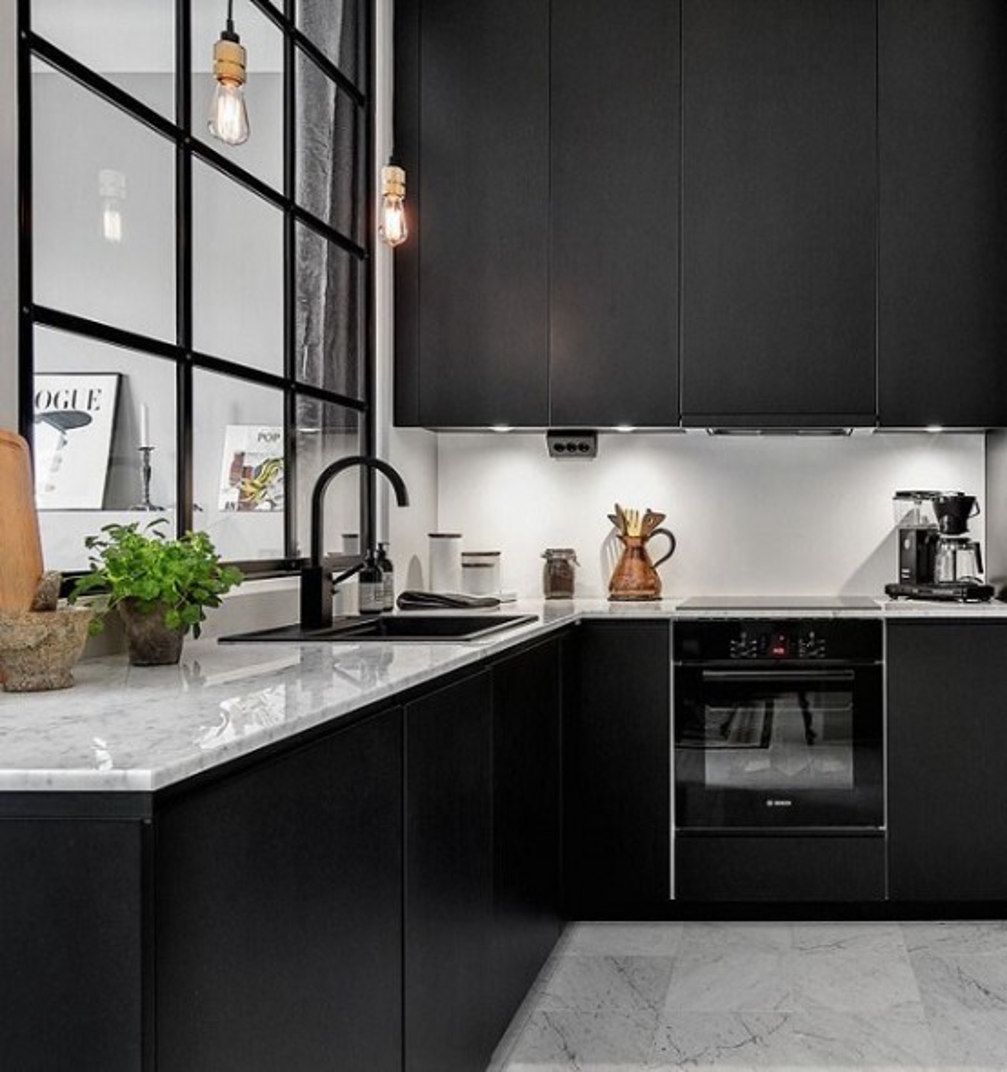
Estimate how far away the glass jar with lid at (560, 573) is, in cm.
419.1
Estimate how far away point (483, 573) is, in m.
4.027
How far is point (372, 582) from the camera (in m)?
3.301
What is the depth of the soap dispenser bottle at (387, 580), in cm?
342.8
